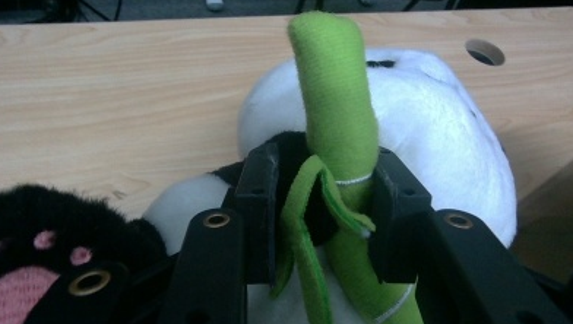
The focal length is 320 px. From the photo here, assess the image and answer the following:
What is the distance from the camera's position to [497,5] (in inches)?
49.46

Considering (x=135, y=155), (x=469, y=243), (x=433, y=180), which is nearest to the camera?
(x=469, y=243)

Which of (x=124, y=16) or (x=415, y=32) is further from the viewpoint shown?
(x=124, y=16)

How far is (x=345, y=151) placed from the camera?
0.085 metres

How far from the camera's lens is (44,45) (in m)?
0.297

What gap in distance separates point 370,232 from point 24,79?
32.3 cm

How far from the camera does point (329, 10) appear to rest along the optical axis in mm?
1391

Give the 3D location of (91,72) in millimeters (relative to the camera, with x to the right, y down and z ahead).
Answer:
(-176, -81, 286)

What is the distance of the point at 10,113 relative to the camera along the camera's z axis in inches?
9.94

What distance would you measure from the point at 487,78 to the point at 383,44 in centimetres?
12.3

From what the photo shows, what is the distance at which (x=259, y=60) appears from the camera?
1.054 ft

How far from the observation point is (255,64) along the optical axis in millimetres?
317

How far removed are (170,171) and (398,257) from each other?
0.656 ft

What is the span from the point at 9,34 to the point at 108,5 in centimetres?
127.4

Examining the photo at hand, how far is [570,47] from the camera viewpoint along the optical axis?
411 mm

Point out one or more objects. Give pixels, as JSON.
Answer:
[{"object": "green bamboo stalk", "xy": [338, 130]}]

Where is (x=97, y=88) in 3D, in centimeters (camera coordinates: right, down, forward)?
(-16.5, -6.4, 27.6)

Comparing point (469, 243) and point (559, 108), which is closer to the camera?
point (469, 243)
